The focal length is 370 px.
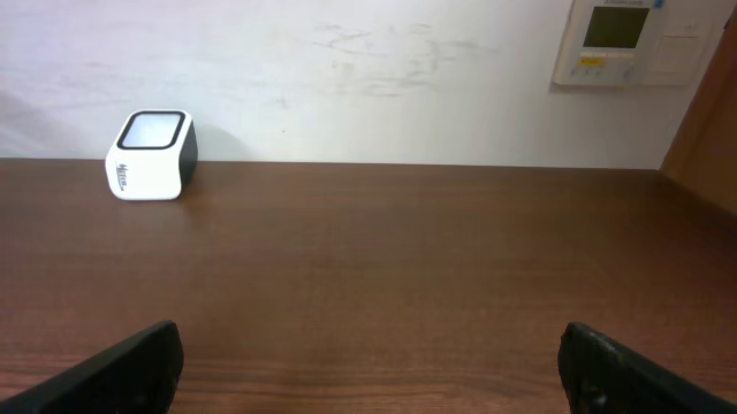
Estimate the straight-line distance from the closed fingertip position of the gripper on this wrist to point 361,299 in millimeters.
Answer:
260

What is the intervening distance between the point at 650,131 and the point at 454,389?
613 millimetres

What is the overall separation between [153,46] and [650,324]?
68.2 centimetres

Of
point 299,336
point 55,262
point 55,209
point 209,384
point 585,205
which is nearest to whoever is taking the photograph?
point 209,384

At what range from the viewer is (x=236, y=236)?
43.1 centimetres

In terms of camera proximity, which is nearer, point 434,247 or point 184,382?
point 184,382

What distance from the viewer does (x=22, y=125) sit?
1.894 ft

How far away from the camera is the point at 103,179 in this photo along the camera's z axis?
1.786 ft

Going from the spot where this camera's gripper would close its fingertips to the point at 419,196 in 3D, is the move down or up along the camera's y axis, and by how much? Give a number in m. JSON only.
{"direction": "up", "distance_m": 0.049}

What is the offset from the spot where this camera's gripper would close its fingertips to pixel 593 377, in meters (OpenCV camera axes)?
(0.050, 0.002, -0.015)

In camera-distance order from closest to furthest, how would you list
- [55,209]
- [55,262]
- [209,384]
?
[209,384]
[55,262]
[55,209]

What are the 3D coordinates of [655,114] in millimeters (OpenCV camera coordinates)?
(484, -152, 616)

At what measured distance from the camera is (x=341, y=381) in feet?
0.899

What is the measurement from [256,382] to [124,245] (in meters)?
0.245

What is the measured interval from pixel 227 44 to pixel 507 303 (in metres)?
0.497

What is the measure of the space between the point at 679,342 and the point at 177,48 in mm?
675

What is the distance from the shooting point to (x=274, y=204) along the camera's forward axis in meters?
0.503

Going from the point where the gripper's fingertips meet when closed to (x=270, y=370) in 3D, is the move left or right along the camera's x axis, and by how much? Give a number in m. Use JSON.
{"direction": "left", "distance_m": 0.071}

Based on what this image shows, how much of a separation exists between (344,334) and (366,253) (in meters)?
0.117

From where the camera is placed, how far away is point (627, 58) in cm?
56.3

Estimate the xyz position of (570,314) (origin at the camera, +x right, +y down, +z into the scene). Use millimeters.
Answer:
(190, 101, 343)

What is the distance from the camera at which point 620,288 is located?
1.246 feet

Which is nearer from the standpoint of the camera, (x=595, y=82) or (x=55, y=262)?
(x=55, y=262)

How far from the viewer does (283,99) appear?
576mm

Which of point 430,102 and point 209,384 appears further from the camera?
point 430,102

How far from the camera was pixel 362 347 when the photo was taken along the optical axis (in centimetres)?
30.2

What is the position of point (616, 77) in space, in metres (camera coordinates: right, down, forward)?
(0.393, -0.200, 0.578)
